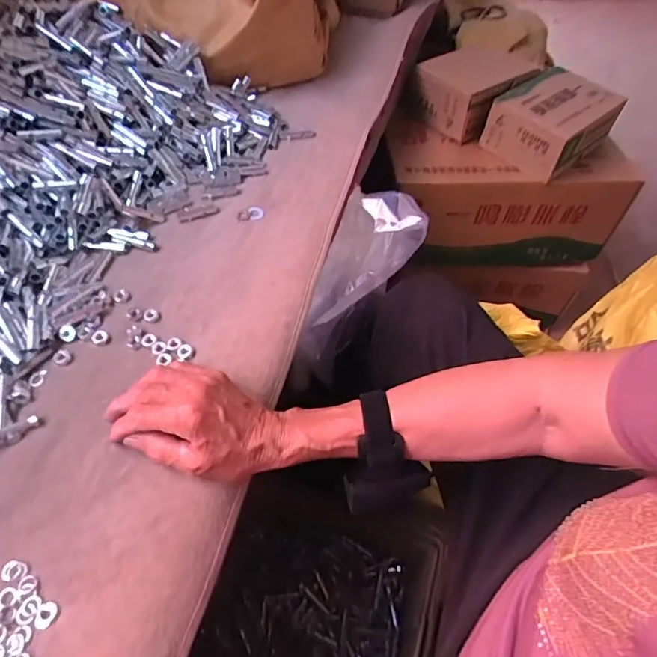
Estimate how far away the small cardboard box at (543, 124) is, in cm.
76.2
